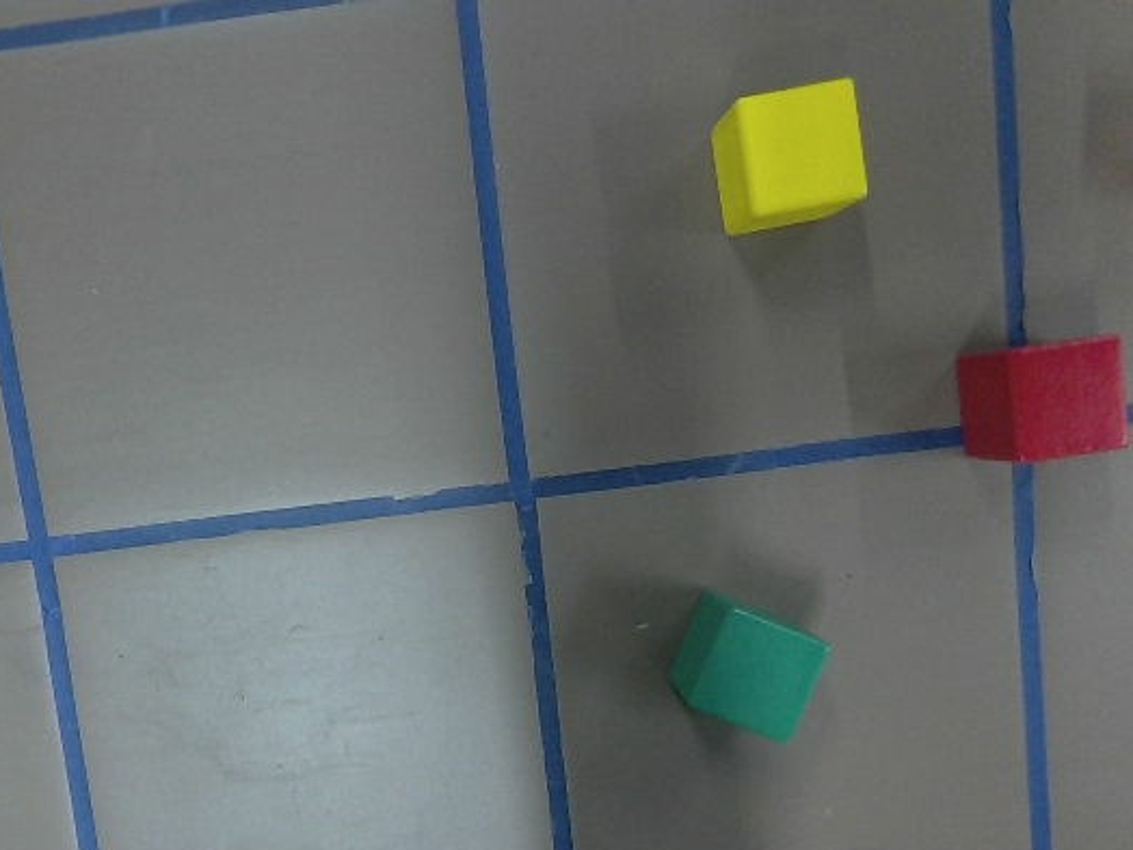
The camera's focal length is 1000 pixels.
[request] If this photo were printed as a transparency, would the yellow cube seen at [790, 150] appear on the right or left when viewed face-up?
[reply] right
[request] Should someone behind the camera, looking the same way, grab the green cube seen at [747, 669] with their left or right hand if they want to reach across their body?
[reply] left
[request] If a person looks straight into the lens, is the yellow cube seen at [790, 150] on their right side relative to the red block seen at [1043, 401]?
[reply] yes
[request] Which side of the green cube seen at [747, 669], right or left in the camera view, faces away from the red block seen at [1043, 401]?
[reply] left
